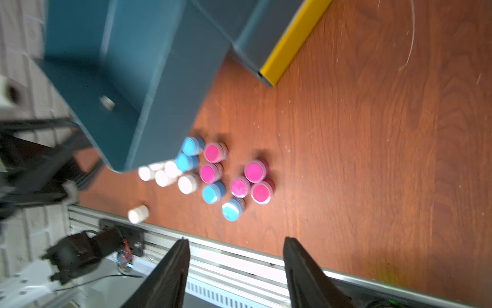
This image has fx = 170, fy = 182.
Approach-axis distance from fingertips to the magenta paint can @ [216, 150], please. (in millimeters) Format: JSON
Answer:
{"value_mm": 215}
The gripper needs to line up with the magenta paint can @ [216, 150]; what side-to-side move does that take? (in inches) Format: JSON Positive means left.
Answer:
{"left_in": 1.7}
